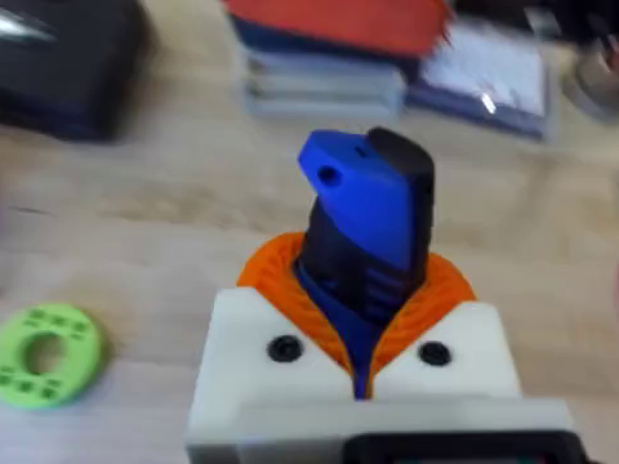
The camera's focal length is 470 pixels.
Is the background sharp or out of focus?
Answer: Out of focus
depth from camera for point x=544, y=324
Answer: 0.488 m
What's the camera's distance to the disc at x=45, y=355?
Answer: 0.446 m
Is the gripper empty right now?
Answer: No, it's holding something
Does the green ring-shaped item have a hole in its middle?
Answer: Yes, it does
